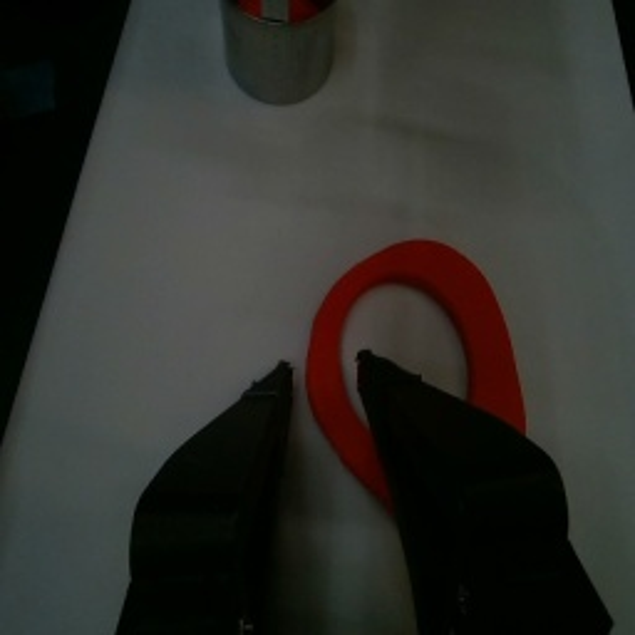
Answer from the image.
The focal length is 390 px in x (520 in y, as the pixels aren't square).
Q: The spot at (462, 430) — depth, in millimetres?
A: 88 mm
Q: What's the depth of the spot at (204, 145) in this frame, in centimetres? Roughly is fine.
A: 17 cm
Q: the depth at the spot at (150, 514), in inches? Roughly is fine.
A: 3 in
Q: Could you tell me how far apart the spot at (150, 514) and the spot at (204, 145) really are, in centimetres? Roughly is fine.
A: 13 cm
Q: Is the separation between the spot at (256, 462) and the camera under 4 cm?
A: nope
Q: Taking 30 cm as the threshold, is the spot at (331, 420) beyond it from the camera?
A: nope
